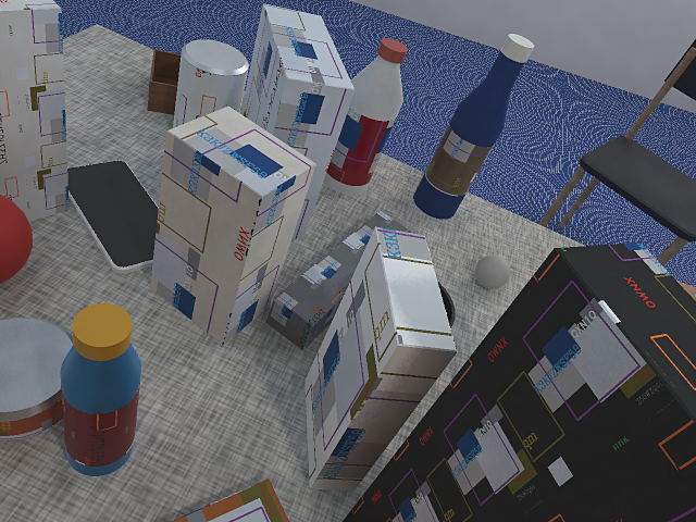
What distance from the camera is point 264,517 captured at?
1.250ft

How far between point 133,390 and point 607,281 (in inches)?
10.59

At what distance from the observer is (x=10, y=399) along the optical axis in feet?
1.216

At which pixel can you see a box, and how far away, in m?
(225,219), 0.410 m

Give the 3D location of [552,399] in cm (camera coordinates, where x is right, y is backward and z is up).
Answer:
(8.4, -23.0, -5.7)

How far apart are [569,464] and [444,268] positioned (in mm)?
445

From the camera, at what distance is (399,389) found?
1.102ft

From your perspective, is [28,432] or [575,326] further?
[28,432]

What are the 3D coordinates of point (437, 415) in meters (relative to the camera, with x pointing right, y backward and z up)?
(0.048, -0.302, -0.083)

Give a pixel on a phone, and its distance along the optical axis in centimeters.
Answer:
(115, 213), 55.2 centimeters

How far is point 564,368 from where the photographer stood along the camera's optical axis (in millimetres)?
224

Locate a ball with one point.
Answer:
[493, 272]

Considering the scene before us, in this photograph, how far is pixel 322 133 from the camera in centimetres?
52.3

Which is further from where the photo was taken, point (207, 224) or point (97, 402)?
point (207, 224)

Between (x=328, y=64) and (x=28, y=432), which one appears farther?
(x=328, y=64)

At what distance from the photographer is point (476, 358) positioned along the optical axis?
0.888ft

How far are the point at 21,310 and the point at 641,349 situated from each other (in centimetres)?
45.2

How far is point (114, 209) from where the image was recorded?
55.6 centimetres

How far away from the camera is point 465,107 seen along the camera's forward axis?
0.643 m

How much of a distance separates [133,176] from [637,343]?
20.92 inches

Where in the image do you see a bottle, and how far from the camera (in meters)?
[100,390], 0.319 meters
